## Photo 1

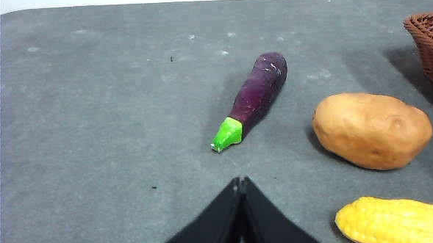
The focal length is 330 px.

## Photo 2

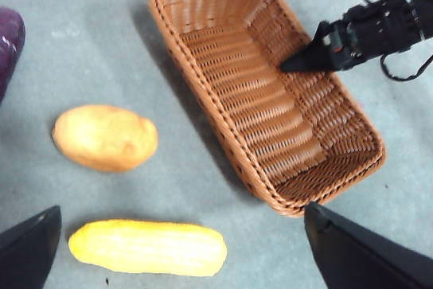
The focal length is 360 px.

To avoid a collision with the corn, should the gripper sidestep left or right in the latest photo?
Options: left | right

right

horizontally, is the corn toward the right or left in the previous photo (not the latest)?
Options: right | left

right

